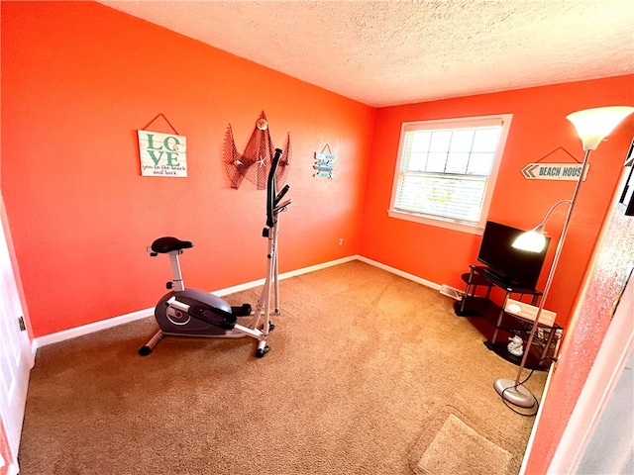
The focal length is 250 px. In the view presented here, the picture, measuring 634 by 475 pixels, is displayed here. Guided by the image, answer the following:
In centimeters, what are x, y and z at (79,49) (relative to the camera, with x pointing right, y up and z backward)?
(-160, 127, -168)

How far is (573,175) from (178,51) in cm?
363

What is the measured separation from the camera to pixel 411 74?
96.2 inches

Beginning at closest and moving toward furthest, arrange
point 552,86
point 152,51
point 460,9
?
1. point 460,9
2. point 152,51
3. point 552,86

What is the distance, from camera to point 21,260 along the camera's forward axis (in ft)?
5.67

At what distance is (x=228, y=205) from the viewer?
2.62m

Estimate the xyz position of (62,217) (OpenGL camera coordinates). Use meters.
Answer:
(-1.85, 0.15, -1.81)

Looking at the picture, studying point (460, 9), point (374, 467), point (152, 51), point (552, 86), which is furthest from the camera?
point (552, 86)

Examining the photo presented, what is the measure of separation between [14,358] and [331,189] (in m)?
3.21

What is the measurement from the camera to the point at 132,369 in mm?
1730

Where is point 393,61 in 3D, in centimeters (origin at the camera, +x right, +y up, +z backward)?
(68, 156, -221)

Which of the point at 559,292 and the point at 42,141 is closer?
the point at 42,141

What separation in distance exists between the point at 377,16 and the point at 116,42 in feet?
6.03

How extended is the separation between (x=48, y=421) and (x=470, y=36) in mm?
3534

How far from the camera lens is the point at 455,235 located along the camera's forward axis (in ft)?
10.3

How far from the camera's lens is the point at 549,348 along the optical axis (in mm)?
2195

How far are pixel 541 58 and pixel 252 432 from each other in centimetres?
331

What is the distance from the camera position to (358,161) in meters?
3.83

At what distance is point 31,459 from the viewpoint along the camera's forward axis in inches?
46.7

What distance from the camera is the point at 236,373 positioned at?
178 cm

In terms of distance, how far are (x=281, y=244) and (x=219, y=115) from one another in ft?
5.21

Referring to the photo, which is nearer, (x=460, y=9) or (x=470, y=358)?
(x=460, y=9)
